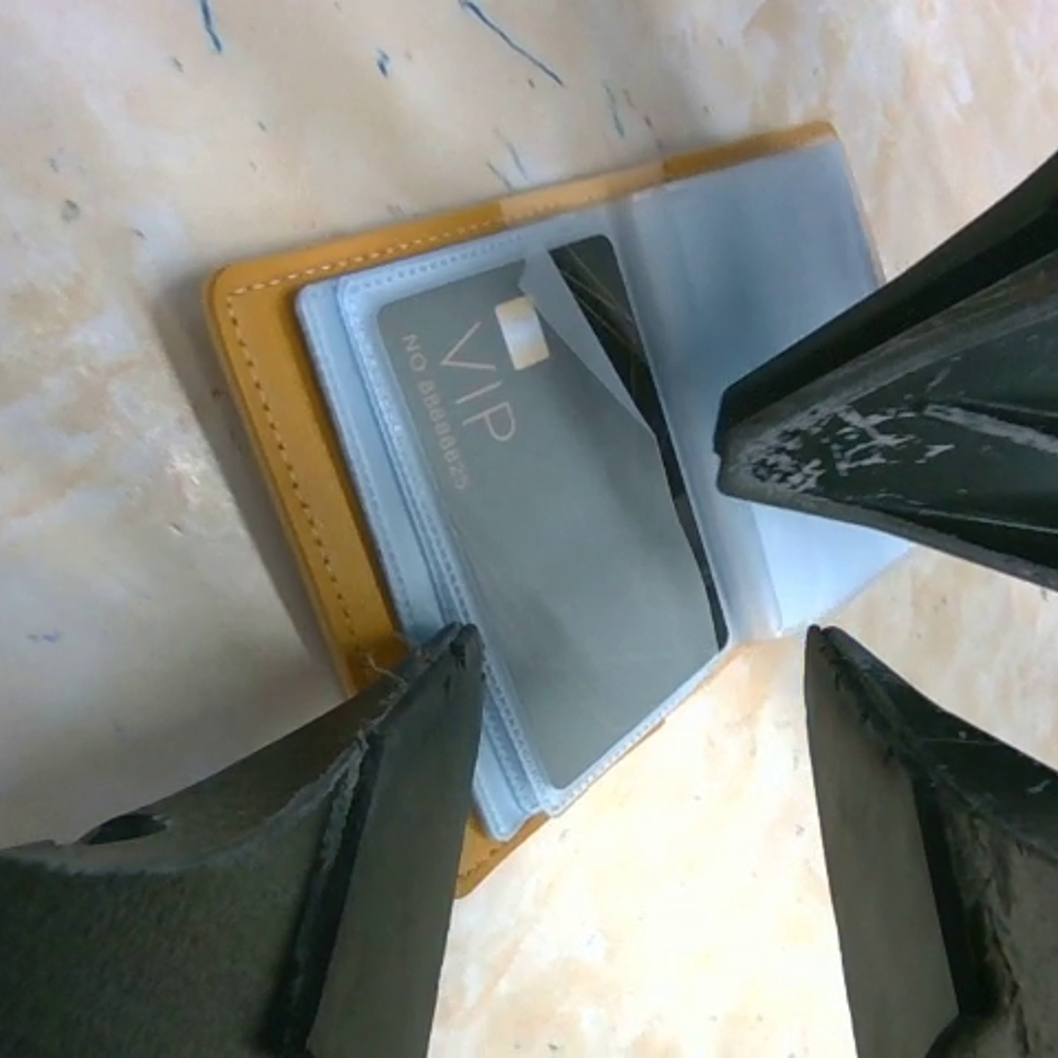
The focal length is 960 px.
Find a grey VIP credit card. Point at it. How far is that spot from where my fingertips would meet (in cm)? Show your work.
Where the fingertips would meet: pixel (639, 653), depth ≈ 14.9 cm
Grey VIP credit card: pixel (549, 461), depth ≈ 16.3 cm
Ahead = object depth - fingertip depth = 16.3 - 14.9 = 1.4 cm
Right of the fingertips ≈ -1.5 cm
Down from the fingertips ≈ -3.1 cm
Distance = √(ahead² + right² + down²) = √(1.4² + (-1.5)² + (-3.1)²) = 3.7 cm
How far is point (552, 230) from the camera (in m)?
0.17
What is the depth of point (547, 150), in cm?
17.8
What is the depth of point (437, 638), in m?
0.14
